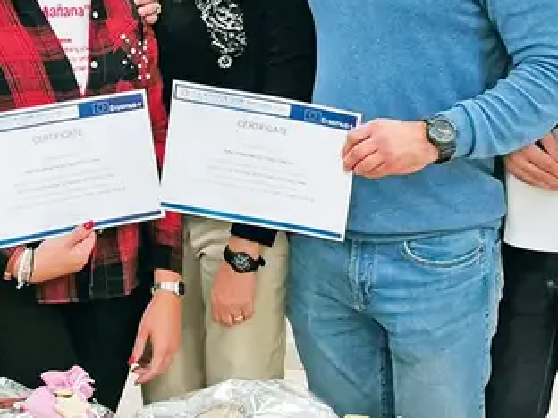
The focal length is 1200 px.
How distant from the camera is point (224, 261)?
6.63ft

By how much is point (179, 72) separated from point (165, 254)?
0.98ft

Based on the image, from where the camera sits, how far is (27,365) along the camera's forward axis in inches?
74.9

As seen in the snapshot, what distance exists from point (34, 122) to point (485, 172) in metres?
0.72

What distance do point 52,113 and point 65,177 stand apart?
0.32 feet

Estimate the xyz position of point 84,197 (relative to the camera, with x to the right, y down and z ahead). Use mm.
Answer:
(-286, -18, 1778)

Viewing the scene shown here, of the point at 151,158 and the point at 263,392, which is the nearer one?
the point at 263,392

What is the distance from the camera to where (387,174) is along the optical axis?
5.79 ft

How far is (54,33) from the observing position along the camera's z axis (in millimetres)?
1827

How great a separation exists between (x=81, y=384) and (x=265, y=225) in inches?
20.3

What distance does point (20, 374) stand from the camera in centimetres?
190

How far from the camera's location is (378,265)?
1.90 meters

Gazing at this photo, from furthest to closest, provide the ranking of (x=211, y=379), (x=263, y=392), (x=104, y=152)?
(x=211, y=379)
(x=104, y=152)
(x=263, y=392)

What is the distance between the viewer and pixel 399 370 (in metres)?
1.96

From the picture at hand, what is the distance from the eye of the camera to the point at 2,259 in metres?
1.82

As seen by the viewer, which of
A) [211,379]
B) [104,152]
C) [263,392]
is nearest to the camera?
[263,392]

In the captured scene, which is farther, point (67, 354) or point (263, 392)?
point (67, 354)

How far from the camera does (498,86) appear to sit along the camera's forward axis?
5.94 ft

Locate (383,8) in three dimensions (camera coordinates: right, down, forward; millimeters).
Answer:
(161, -309, 1829)

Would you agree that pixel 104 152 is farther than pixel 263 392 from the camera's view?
Yes

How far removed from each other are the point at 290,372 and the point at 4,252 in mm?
2240

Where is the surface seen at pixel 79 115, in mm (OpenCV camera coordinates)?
(-289, -136, 1741)

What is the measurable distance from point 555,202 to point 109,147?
2.58ft
